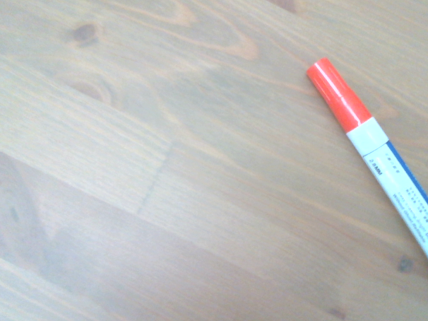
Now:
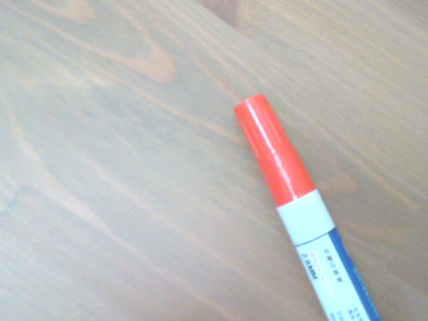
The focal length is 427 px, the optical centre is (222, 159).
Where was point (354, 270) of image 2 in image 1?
[406, 165]
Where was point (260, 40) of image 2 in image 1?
[314, 20]
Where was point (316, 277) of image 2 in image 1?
[381, 173]
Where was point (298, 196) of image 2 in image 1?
[361, 123]
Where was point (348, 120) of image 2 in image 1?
[384, 68]
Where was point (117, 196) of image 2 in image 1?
[236, 141]
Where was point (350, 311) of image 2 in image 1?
[407, 190]
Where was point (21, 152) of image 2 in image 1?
[168, 120]
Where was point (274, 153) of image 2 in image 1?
[341, 96]
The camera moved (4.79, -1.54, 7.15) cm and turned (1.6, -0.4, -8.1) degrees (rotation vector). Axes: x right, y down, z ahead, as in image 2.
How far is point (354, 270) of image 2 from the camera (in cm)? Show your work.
In image 1: (406, 165)
Lens distortion: small
With the camera's turn undone = (406, 165) rotated by (-1.6, 0.4, 8.1) degrees = (406, 203)
Parallax in y = 203 - 270 = -67 px
Pixels from centre = 203 - 159 = 44 px
Depth = (focal length * move down - pixels from centre * move ahead) / parallax = (427 * (-1.54) - 44 * 7.15) / (-67) = (-657.58 - 314.6) / (-67) = -972.18 / (-67) = 14.5 cm
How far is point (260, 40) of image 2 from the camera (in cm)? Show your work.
In image 1: (314, 20)
Lens distortion: small
With the camera's turn undone = (314, 20) rotated by (-1.6, 0.4, 8.1) degrees = (334, 47)
Parallax in x = 334 - 260 = 74 px
Pixels from centre = 334 - 222 = 112 px
Depth = (focal length * move right - pixels from centre * move ahead) / parallax = (427 * 4.79 - 112 * 7.15) / 74 = (2045.33 - 800.8) / 74 = 1244.53 / 74 = 16.8 cm
